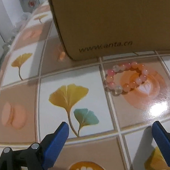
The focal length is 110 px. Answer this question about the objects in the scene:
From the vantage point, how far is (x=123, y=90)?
5.17 inches

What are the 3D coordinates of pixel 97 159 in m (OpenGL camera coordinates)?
(0.009, -0.076, -0.098)

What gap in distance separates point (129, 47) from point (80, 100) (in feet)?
0.339

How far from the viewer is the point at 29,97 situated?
0.153 metres

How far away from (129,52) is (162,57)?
5.7cm

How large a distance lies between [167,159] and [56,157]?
0.091 meters

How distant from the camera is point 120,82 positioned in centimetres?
13.8

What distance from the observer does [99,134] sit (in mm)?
111

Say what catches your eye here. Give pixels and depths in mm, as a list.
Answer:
- open cardboard box (128, 21): 113 mm

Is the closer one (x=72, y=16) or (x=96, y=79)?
(x=72, y=16)

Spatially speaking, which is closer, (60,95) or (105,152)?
(105,152)

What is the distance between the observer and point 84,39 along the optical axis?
0.135m

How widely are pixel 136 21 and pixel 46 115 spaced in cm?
16.0

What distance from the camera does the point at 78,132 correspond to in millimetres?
117

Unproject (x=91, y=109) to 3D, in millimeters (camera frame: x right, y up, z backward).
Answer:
(7, -28, -127)

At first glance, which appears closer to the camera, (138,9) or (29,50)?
(138,9)

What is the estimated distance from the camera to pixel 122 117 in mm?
116

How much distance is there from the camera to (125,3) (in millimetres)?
92
